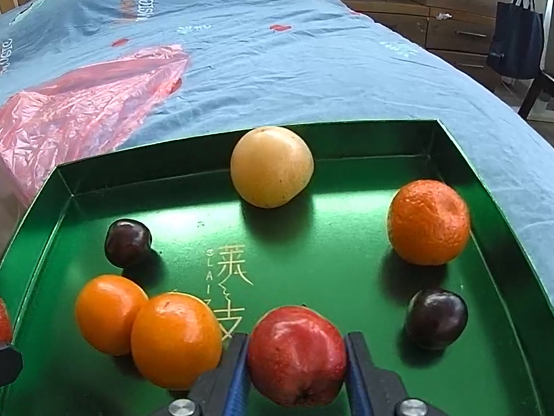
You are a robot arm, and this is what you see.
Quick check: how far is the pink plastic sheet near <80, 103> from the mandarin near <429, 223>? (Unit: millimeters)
430 mm

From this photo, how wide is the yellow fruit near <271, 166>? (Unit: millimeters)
50 mm

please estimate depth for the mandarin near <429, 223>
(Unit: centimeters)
15.8 cm

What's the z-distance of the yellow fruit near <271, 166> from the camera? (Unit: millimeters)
195 mm

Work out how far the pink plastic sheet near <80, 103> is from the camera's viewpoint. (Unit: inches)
14.0 in

